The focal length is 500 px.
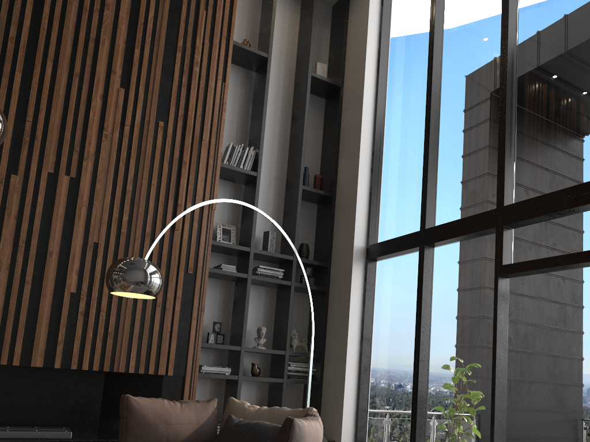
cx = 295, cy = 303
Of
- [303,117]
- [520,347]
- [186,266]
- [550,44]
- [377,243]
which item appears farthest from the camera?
[520,347]

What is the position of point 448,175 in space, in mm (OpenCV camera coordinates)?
(1403, -1169, 4608)

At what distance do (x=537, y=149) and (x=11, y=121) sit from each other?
13.6 ft

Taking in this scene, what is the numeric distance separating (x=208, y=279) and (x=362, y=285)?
5.34 ft

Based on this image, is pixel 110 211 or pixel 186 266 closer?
pixel 110 211

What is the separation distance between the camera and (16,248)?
4.05 meters

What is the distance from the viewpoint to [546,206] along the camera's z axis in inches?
140

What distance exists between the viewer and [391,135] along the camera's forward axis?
5456mm

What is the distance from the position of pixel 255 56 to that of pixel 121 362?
356 centimetres

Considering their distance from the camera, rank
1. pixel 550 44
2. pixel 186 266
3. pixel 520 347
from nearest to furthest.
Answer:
pixel 550 44 → pixel 186 266 → pixel 520 347

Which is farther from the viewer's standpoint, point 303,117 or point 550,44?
point 303,117

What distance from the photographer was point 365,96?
5.56 metres

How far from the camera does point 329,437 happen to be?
17.3 feet

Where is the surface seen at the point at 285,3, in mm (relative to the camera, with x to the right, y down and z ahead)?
(-114, -3608, 6062)

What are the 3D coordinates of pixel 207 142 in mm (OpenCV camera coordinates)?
(-849, -1564, 4906)

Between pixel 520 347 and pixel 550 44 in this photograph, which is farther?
pixel 520 347

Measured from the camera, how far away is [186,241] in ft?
15.4

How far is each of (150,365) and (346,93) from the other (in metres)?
3.81

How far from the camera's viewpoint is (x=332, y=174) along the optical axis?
5.84m

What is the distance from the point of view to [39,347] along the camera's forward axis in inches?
159

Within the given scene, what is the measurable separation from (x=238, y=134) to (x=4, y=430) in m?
3.71

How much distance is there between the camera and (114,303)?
4354mm

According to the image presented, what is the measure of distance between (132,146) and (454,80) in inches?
119
